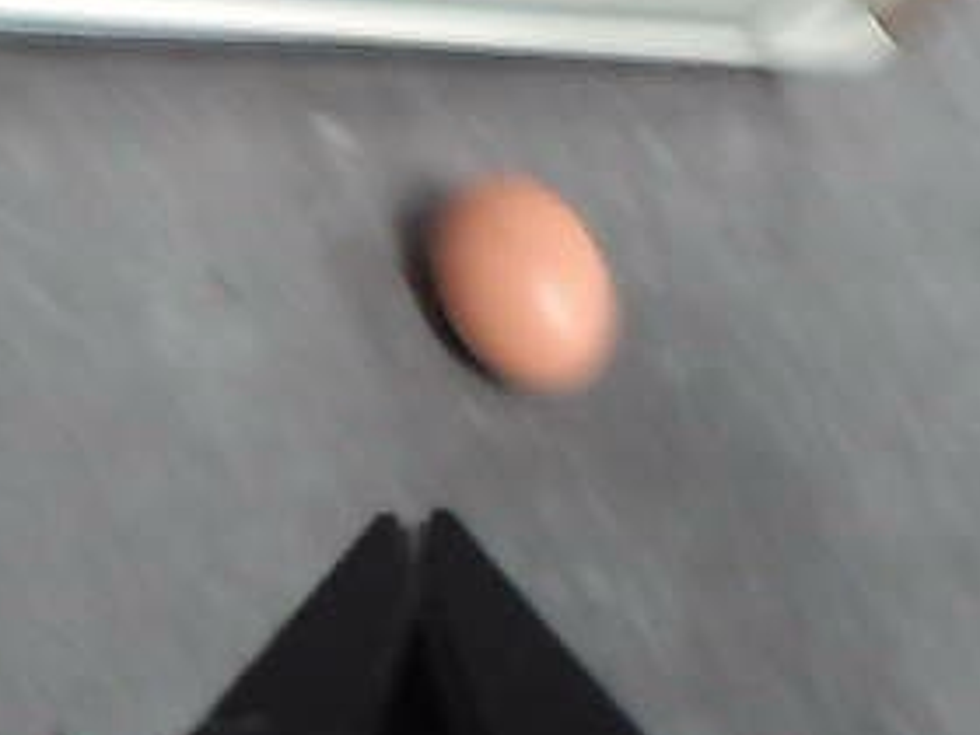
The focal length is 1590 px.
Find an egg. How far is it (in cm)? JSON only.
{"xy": [519, 285], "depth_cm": 41.1}
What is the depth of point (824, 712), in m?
0.425
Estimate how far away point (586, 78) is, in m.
0.533
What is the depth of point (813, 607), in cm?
44.5
